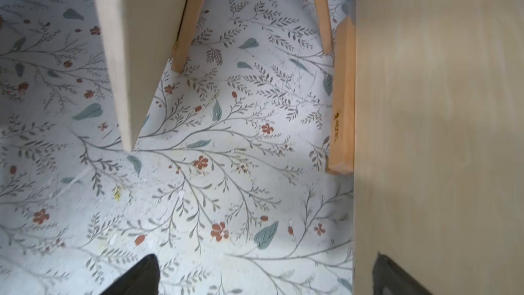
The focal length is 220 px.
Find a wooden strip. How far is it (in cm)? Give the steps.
Pixel: (343, 86)
Endpoints: (340, 173), (349, 16)
Apparent span = √((349 - 340)² + (173 - 16)²) = 157 px
Actual span ≈ 19.0 cm
Distance = focal length × actual span / apparent span = 220 × 19.0 / 157 = 26.6 cm
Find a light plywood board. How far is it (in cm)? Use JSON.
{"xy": [469, 197], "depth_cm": 13.0}
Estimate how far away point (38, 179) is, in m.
0.233
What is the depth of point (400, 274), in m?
0.078
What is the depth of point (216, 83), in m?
0.300
